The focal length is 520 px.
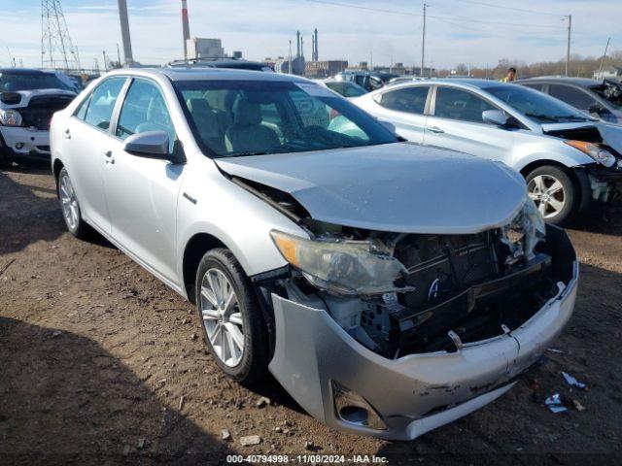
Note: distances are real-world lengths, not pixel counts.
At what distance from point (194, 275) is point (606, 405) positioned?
2421 millimetres

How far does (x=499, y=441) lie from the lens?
2518 millimetres

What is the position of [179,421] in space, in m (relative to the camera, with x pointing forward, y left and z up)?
(2.61, 0.66, -0.95)

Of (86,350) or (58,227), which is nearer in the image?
(86,350)

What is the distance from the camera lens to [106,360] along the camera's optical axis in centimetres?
311

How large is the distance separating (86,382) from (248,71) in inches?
102

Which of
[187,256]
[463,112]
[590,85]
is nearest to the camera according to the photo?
[187,256]

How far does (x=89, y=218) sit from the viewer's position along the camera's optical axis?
4.56 metres

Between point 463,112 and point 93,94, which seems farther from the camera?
point 463,112

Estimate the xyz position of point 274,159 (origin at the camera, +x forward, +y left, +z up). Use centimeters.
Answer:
(307, 22, 44)

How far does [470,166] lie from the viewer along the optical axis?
3010mm

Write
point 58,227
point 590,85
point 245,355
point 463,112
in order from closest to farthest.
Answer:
point 245,355, point 58,227, point 463,112, point 590,85

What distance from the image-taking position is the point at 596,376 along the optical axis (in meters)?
3.05

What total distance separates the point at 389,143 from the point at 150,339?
7.06ft

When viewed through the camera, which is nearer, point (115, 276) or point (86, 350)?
point (86, 350)

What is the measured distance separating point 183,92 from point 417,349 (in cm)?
229

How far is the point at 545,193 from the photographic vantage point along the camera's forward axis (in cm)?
588

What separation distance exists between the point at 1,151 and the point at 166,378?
24.8 feet

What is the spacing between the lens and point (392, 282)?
2293 mm

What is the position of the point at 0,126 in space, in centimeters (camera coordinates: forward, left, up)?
(857, 515, 176)

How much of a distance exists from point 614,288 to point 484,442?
247cm

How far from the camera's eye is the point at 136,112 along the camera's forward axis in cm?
380

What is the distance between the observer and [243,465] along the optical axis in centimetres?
234
